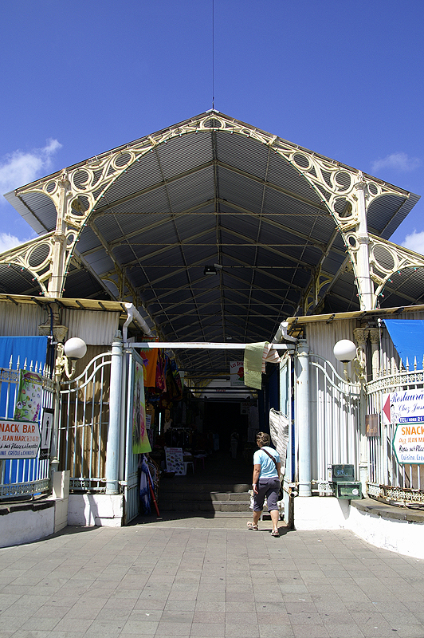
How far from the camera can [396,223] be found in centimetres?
1059

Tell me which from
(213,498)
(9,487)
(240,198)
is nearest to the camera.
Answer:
(9,487)

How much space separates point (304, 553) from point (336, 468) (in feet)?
6.18

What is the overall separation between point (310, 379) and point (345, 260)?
3.61m

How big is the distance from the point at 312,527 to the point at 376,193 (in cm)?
615

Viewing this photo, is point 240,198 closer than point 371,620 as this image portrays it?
No

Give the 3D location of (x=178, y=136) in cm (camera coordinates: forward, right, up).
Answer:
(965, -66, 355)

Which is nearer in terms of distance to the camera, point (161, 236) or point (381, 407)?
point (381, 407)

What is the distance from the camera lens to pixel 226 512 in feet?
32.1

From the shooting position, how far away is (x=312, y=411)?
871 centimetres

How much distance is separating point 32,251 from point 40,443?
3.66 metres

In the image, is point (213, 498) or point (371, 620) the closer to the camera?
point (371, 620)

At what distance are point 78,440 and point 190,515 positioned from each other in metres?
2.60

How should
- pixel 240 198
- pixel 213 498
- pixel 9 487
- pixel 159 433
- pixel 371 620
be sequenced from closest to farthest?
pixel 371 620
pixel 9 487
pixel 213 498
pixel 240 198
pixel 159 433

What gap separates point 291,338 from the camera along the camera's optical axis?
29.1ft

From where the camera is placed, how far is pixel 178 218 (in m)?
12.6

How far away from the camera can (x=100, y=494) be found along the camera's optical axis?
325 inches

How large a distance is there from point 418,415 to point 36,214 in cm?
837

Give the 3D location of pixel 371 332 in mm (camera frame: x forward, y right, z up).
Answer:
(8758, 2831, -247)

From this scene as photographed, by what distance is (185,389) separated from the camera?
18234 mm

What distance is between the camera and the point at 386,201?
9844 mm

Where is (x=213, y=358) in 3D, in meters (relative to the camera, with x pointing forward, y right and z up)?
(28.84, 0.12, -2.30)

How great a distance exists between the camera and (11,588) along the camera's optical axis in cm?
509
